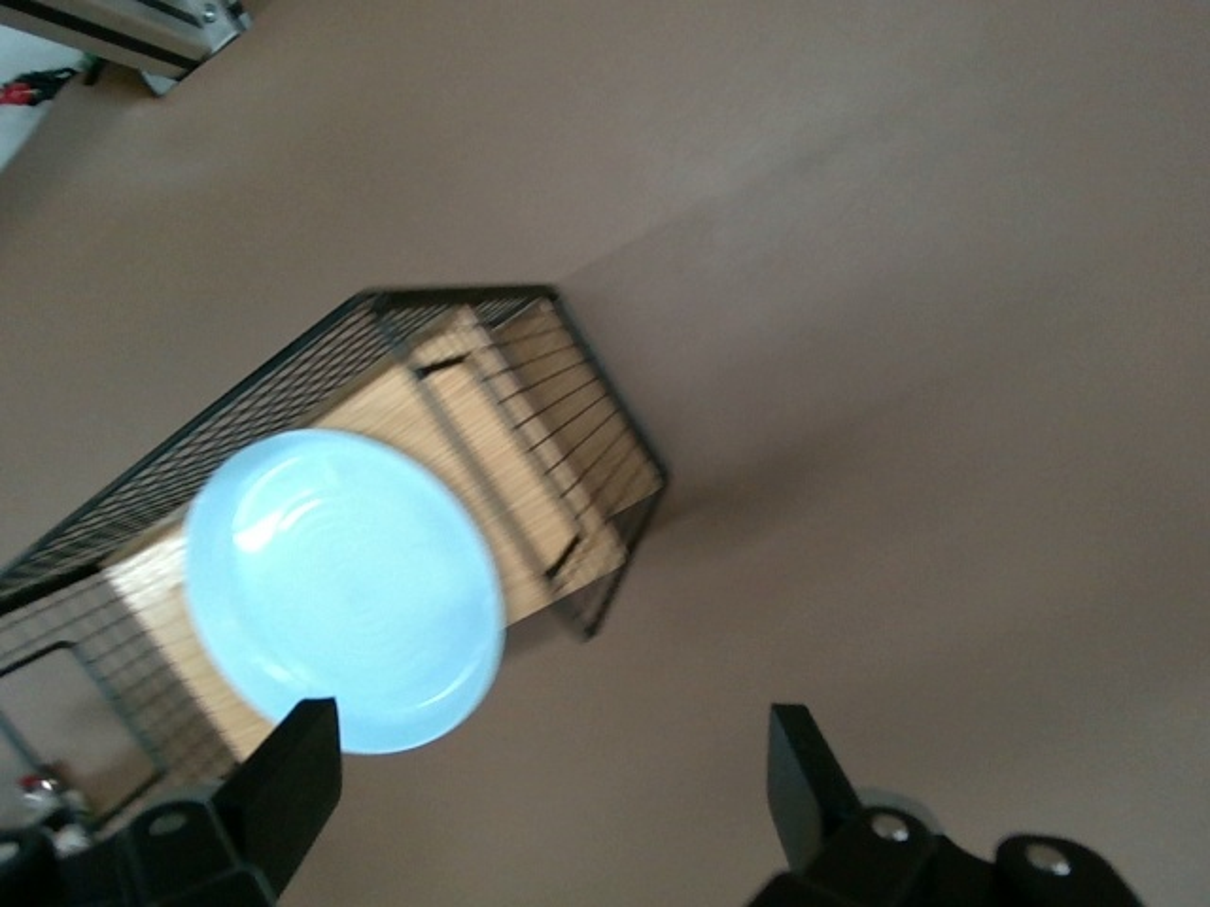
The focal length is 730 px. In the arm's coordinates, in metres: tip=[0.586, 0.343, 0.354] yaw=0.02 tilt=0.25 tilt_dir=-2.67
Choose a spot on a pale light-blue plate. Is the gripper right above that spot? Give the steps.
Pale light-blue plate: pixel (343, 581)
Where the gripper would land: (706, 429)
Error right in the picture ~ -0.165 m
Error up in the picture ~ -0.048 m
Picture right, in the arm's axes = (cos(yaw), sin(yaw)) = (cos(0.02), sin(0.02)) = (1.000, 0.020)
Picture up, in the arm's axes = (-sin(yaw), cos(yaw)) = (-0.020, 1.000)
Move = error right * picture right + error up * picture up = -0.165 * (1.000, 0.020) + (-0.048) * (-0.020, 1.000) = (-0.164, -0.051) m
New position = tip + move = (0.586, 0.343) + (-0.164, -0.051) = (0.422, 0.292) m
Distance to move = sqrt((-0.164)**2 + (-0.051)**2) = 0.172 m
Lined up (within 0.02 m)? 0.172 >= 0.02, so no
